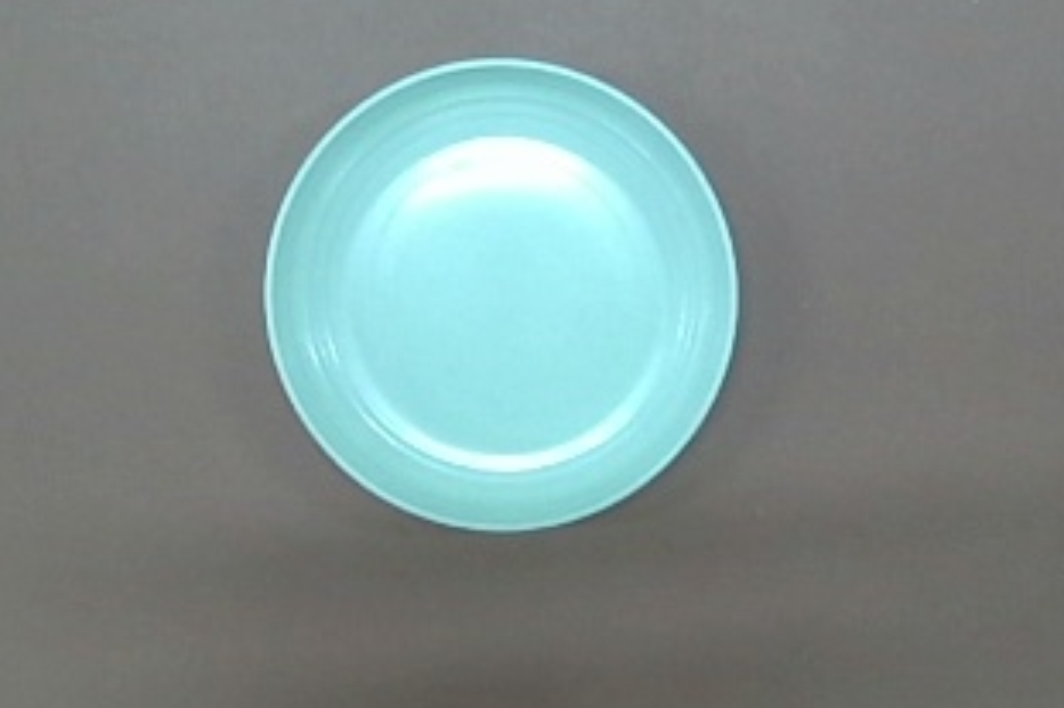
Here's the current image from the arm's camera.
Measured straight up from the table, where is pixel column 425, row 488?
It's 1.7 cm up.
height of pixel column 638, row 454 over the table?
Its height is 1.8 cm.
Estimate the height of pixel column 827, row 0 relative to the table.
It's 0.0 cm up.
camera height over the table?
The camera is at 58.0 cm.
